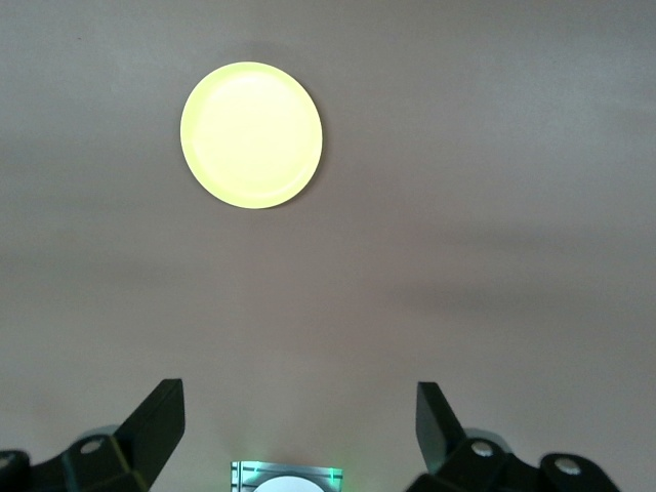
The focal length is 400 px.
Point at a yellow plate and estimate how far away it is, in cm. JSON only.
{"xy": [251, 138], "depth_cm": 52.8}
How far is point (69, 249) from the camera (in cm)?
58.0
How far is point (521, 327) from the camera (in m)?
0.603
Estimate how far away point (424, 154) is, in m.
0.533
